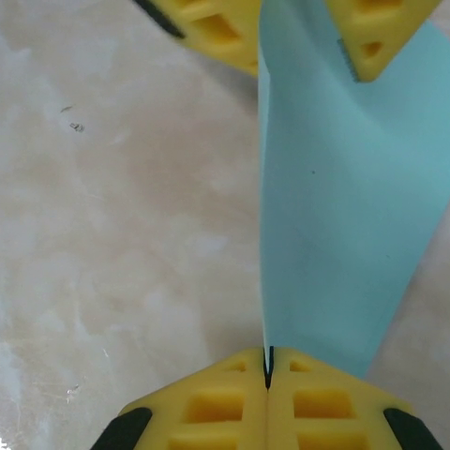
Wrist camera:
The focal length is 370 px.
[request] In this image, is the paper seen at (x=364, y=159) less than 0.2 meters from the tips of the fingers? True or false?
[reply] True.
